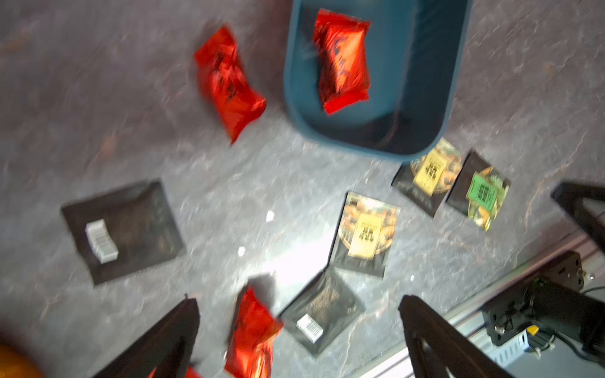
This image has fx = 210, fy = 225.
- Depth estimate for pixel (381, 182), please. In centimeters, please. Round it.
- About 27 centimeters.
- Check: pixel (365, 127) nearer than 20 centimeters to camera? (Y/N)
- N.
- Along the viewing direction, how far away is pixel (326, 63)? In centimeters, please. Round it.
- About 21 centimeters.
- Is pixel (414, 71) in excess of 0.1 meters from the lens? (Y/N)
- Y.
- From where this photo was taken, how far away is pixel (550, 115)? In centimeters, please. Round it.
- About 32 centimeters.
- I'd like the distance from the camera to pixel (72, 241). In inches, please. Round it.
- About 8 inches.
